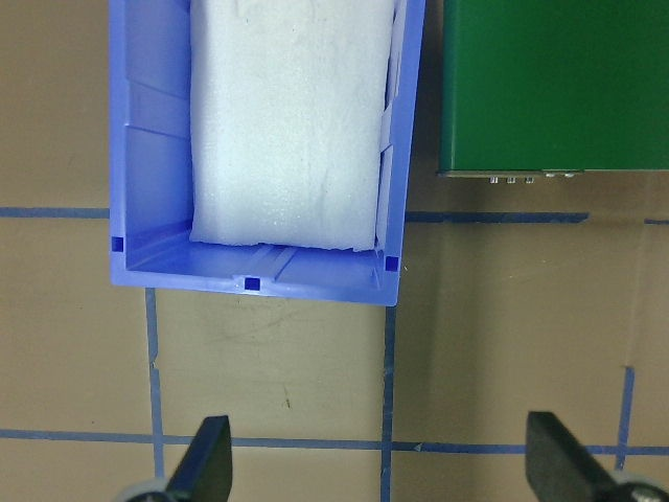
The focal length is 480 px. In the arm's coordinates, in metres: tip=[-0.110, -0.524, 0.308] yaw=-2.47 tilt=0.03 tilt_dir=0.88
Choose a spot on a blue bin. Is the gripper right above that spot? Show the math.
Blue bin: at (147, 157)
Spot straight below the gripper: (364, 305)
Error right in the image ~ -0.157 m
Error up in the image ~ 0.107 m
Image right, in the arm's axes = (cos(yaw), sin(yaw)) = (cos(-2.47), sin(-2.47)) = (-0.783, -0.622)
Image up, in the arm's axes = (-sin(yaw), cos(yaw)) = (0.622, -0.783)
Move = error right * image right + error up * image up = -0.157 * (-0.783, -0.622) + 0.107 * (0.622, -0.783) = (0.189, 0.014) m
Target = tip + move = (-0.110, -0.524) + (0.189, 0.014) = (0.079, -0.510) m
Length of the move = sqrt(0.189**2 + 0.014**2) = 0.190 m
Lined up (within 0.02 m)? 0.190 >= 0.02, so no
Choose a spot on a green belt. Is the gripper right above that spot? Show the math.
Green belt: at (554, 85)
Spot straight below the gripper: (364, 305)
Error right in the image ~ 0.149 m
Error up in the image ~ 0.156 m
Image right, in the arm's axes = (cos(yaw), sin(yaw)) = (cos(-2.47), sin(-2.47)) = (-0.783, -0.622)
Image up, in the arm's axes = (-sin(yaw), cos(yaw)) = (0.622, -0.783)
Move = error right * image right + error up * image up = 0.149 * (-0.783, -0.622) + 0.156 * (0.622, -0.783) = (-0.020, -0.215) m
Target = tip + move = (-0.110, -0.524) + (-0.020, -0.215) = (-0.130, -0.739) m
Length of the move = sqrt((-0.020)**2 + (-0.215)**2) = 0.216 m
Lined up (within 0.02 m)? 0.216 >= 0.02, so no
